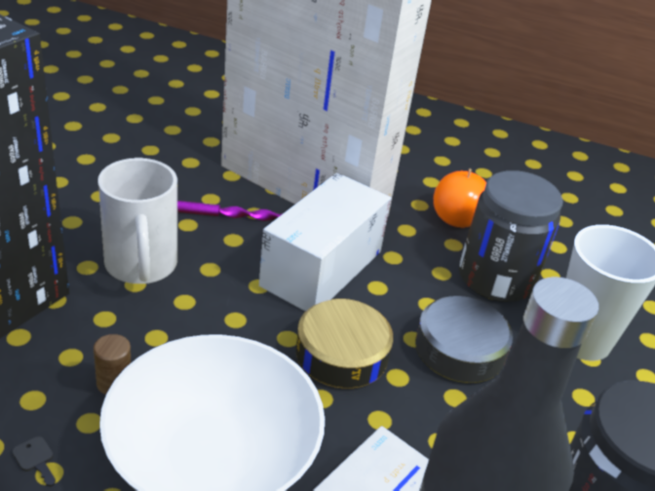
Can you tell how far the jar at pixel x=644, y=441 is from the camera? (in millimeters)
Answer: 523
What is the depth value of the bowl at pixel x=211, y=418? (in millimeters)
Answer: 674
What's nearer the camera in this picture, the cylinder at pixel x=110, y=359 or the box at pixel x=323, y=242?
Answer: cylinder
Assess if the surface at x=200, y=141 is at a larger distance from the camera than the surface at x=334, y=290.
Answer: yes
